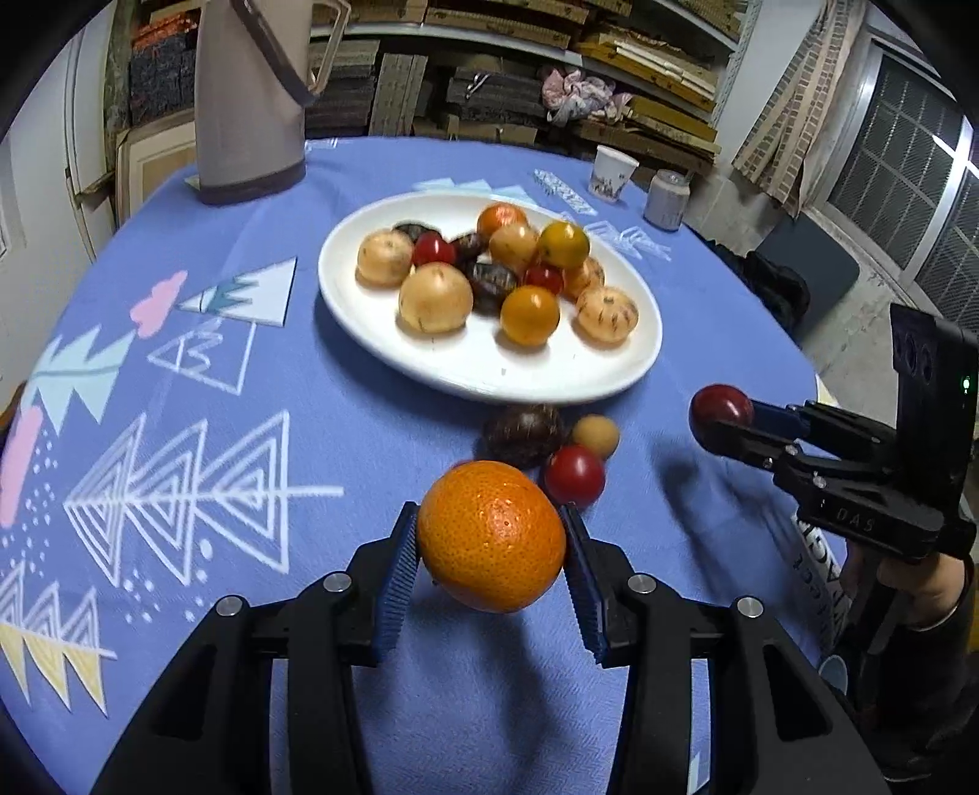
Advising a photographer using on-camera flash on two matching objects: which risks being underexposed, the orange at [491, 534] or the dark wrinkled fruit at [521, 437]?
the dark wrinkled fruit
A shout from the camera bounces off each object. Which of the dark wrinkled fruit at [521, 437] or the orange at [491, 534] sends its echo back quicker?
the orange
